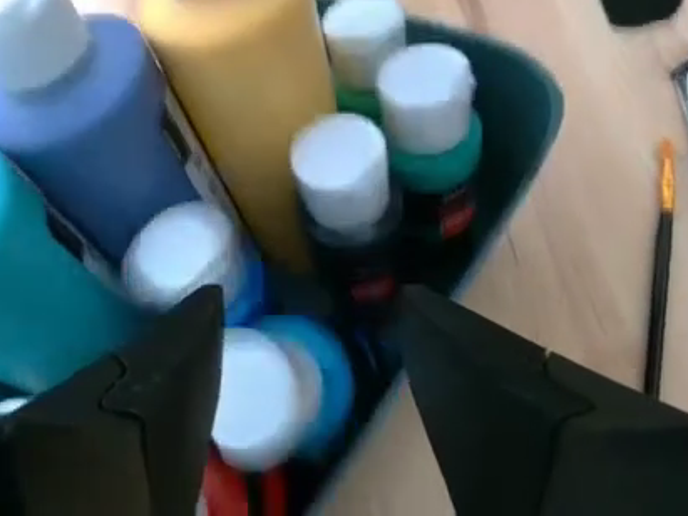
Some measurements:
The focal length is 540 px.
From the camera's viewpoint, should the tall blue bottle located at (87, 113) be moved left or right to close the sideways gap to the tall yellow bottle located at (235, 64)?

Right.

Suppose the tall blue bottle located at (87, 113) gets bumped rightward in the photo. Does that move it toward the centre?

Yes.

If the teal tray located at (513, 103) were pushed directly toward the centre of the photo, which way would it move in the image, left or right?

Left.

